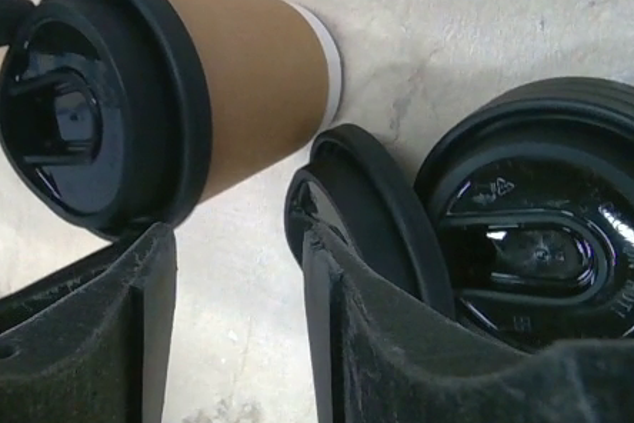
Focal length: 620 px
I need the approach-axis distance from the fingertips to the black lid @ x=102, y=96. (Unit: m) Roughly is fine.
0.04 m
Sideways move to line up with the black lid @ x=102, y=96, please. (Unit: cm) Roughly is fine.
left by 4 cm
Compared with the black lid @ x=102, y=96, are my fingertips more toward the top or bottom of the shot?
bottom
